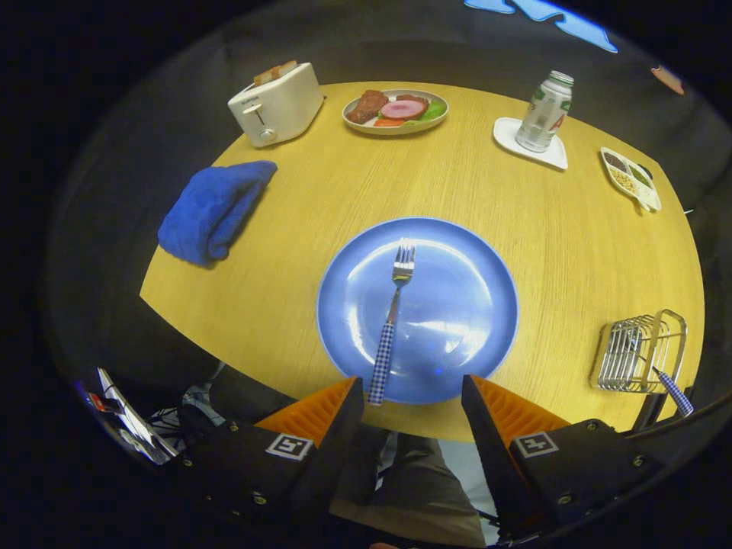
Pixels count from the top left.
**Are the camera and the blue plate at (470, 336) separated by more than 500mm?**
No.

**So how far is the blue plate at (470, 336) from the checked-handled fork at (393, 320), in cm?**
Straight line: 8.1cm.

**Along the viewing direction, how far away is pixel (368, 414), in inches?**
Its depth is about 9.1in.

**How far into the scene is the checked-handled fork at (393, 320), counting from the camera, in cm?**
About 24.1cm from the camera.

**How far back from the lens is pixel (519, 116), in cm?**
Looks like 37.0cm.

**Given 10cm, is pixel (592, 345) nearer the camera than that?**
No.

